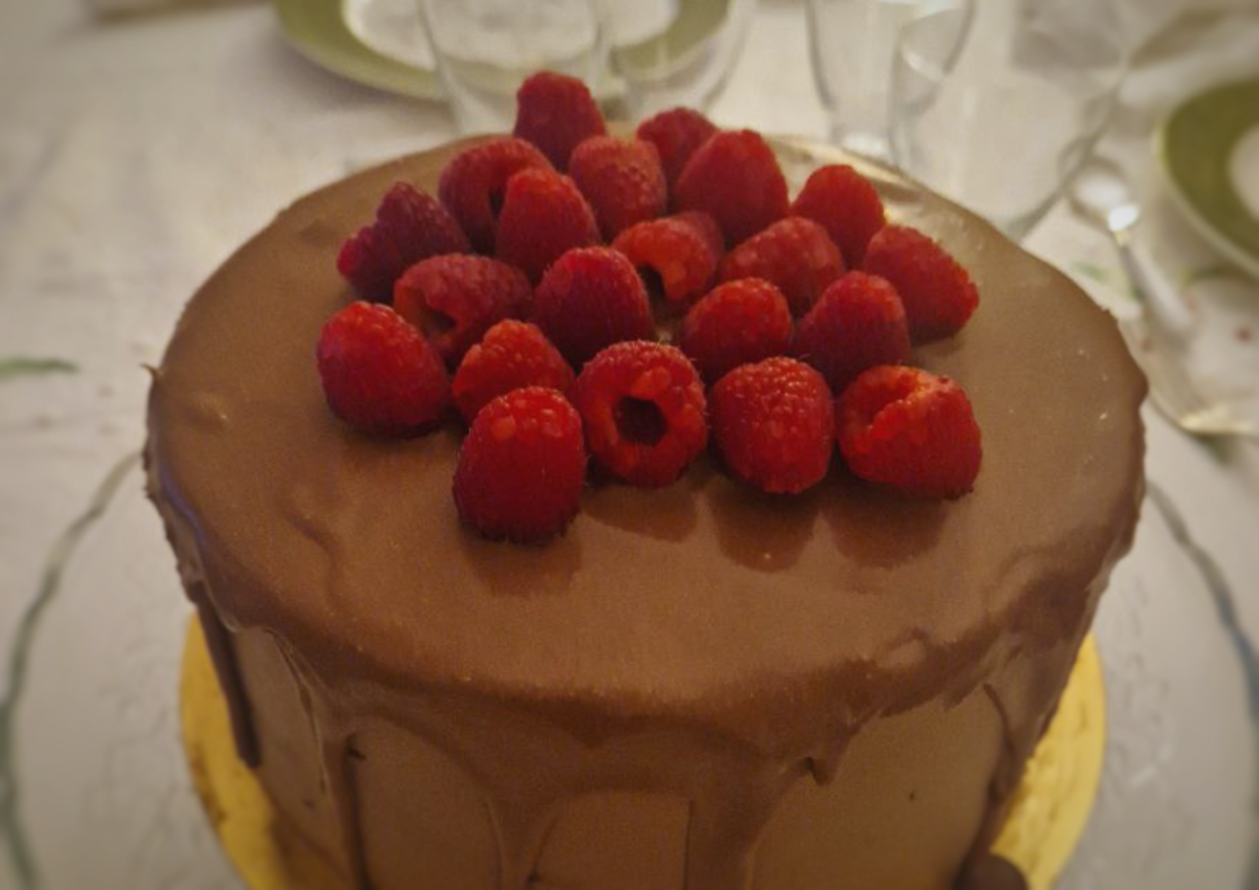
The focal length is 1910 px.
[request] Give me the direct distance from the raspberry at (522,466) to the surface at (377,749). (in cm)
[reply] Approx. 5.4 cm
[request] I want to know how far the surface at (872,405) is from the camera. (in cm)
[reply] Approx. 30.1 cm
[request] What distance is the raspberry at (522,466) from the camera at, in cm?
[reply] Approx. 28.1 cm
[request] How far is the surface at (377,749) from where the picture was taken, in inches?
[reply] Approx. 11.8 in
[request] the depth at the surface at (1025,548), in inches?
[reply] Approx. 11.9 in
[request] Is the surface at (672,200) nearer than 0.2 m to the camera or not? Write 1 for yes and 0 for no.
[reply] 0
